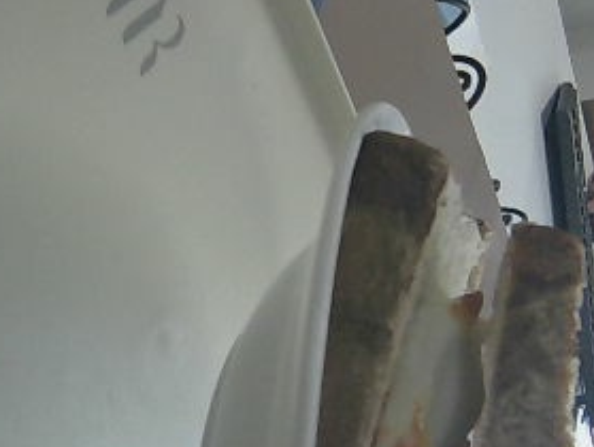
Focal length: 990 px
- How far away does the surface at (x=356, y=241) sit from the point where this was shot?
- 18.4 centimeters
- camera to the surface at (x=201, y=290) distance pls
- 30.9 centimeters
- From the camera, how far is the surface at (x=541, y=424)?
- 18.0 centimeters
- From where this photo was taken, how far away is the surface at (x=5, y=441)?
- 22.7 centimeters
- Compared with the surface at (x=484, y=379), is the surface at (x=7, y=318) farther from the camera?
- yes
- Q: distance between the surface at (x=201, y=290) and the surface at (x=7, y=318)?
- 8.9 centimeters
